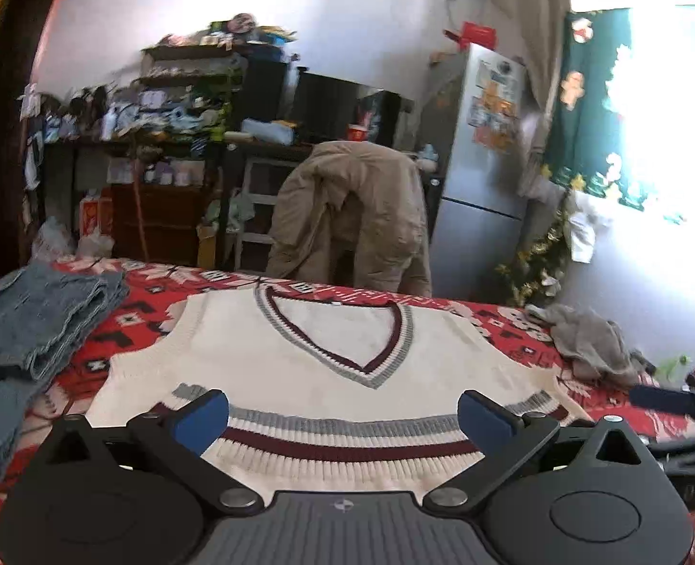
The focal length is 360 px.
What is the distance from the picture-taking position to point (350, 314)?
44.7 centimetres

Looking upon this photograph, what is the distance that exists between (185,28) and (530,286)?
232.7 cm

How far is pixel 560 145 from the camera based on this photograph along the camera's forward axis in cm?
124.9

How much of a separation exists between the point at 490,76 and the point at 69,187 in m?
2.481

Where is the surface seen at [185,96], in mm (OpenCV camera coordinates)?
(-893, -1055, 1651)

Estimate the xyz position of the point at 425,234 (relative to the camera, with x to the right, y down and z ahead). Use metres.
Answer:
(0.272, -0.170, 1.231)

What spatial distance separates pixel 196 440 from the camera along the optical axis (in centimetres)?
9.6

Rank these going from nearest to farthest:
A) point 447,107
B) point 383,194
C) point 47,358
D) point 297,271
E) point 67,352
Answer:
point 47,358
point 67,352
point 383,194
point 297,271
point 447,107

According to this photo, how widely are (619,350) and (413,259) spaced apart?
2.760 ft

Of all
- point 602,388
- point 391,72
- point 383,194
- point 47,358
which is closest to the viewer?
point 47,358

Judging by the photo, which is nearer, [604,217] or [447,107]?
[604,217]

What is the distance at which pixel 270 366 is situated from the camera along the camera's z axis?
295 millimetres

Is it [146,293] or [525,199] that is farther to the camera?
[525,199]

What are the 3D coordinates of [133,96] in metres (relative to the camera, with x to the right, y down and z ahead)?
(-1.213, -1.096, 1.583)

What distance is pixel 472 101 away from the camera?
4.766 feet

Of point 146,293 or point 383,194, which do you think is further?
point 383,194

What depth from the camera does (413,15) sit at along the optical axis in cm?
174.7

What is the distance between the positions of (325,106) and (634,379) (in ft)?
6.286

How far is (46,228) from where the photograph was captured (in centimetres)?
142.4

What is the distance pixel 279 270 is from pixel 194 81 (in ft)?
4.252

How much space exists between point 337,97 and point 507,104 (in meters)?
0.924

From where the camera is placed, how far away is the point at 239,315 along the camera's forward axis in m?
0.370

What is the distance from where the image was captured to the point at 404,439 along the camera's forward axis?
9.10 inches
